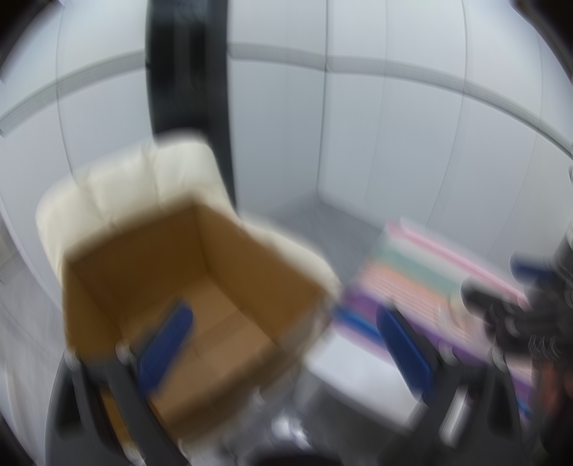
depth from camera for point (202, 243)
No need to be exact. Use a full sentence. The depth at point (202, 243) is 429 mm.
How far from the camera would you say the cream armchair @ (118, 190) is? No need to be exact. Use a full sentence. The z-distance from the camera to the cream armchair @ (118, 190) is 398 mm.
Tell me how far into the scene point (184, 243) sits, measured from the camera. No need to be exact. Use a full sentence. Point (184, 243) appears at a camera distance of 398 mm.
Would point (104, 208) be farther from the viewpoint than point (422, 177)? no
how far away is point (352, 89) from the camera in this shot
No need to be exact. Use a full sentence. The depth of point (352, 89) is 1079 mm.
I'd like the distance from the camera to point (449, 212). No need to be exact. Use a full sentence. Point (449, 212) has a depth from the camera of 1004 mm.
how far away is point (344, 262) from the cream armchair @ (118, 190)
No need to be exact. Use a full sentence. The real-world distance between the cream armchair @ (118, 190) and point (344, 262) is approximately 1051 mm.
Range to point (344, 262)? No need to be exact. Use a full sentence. Measured from the camera, point (344, 262) is 1141 mm away.
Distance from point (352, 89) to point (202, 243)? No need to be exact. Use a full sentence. Measured point to point, point (202, 243) and point (352, 89) are 1295 mm apart.
